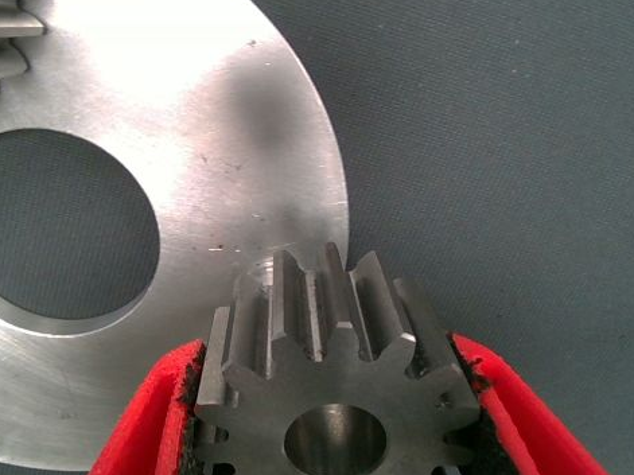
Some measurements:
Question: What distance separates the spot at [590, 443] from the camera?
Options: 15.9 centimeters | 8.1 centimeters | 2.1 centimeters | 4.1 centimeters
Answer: 15.9 centimeters

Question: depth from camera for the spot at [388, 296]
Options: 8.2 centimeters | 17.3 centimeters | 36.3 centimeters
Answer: 8.2 centimeters

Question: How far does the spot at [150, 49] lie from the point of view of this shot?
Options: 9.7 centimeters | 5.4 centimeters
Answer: 9.7 centimeters

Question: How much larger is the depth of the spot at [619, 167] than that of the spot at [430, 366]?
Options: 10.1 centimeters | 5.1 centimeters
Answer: 5.1 centimeters

